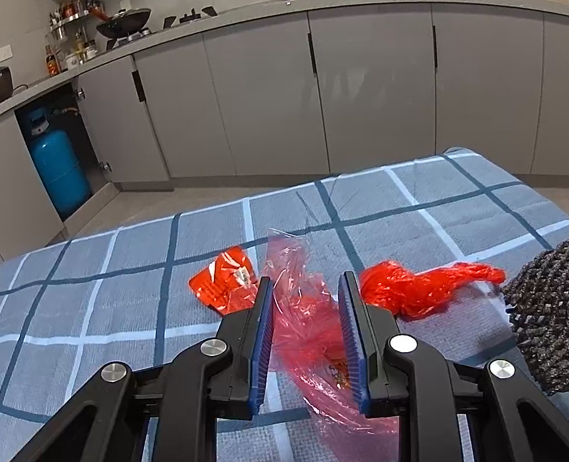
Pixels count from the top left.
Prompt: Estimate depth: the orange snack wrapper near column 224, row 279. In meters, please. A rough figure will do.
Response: 0.33 meters.

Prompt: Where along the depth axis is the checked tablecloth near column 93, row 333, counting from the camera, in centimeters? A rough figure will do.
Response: 31 centimeters.

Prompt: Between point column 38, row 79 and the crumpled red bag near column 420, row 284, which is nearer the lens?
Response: The crumpled red bag near column 420, row 284.

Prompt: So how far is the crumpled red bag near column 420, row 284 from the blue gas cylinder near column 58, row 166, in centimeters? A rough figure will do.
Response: 180 centimeters.

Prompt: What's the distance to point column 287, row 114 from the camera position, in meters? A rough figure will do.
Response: 1.22 meters.

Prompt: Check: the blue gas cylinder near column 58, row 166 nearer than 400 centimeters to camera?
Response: Yes.

